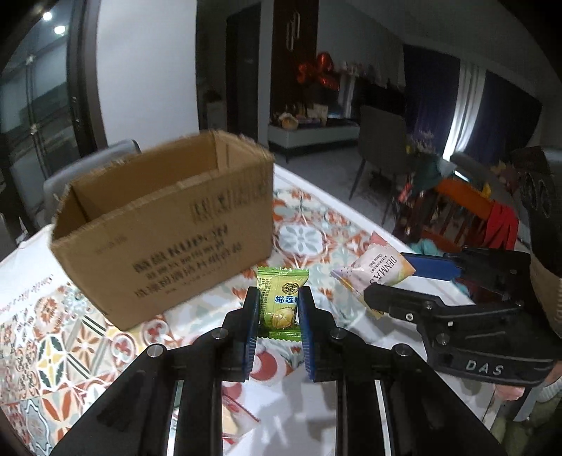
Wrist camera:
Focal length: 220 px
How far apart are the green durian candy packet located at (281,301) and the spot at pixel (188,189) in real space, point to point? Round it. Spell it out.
eleven centimetres
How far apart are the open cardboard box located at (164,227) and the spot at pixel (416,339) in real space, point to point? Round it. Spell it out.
thirty-one centimetres
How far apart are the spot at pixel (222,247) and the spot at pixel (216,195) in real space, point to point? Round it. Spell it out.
seven centimetres
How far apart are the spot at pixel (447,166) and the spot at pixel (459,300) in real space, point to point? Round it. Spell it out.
two hundred seventy-three centimetres
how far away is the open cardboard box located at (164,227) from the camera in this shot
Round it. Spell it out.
seventeen centimetres
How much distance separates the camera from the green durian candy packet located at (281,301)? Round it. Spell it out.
twelve centimetres
